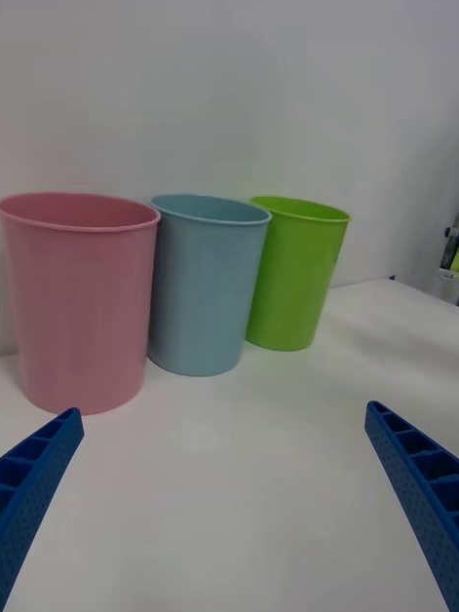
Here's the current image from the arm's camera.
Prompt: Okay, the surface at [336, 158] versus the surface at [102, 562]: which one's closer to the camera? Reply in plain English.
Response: When the surface at [336, 158] and the surface at [102, 562] are compared by distance to the camera, the closer is the surface at [102, 562].

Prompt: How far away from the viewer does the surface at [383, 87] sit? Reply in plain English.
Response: The depth of the surface at [383, 87] is 759 mm.

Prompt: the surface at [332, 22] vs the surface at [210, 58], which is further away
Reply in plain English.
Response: Checking the surface at [332, 22] against the surface at [210, 58], the farther from the camera turns out to be the surface at [332, 22].

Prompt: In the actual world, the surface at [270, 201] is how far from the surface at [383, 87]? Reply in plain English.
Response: A straight line from the surface at [270, 201] to the surface at [383, 87] would be 357 mm long.

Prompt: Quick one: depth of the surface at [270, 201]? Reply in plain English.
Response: Seen from the camera, the surface at [270, 201] lies at a depth of 669 mm.

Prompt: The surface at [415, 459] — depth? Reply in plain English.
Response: The depth at the surface at [415, 459] is 118 mm.

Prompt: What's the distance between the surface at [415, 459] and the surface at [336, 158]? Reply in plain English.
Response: The surface at [415, 459] and the surface at [336, 158] are 748 mm apart.

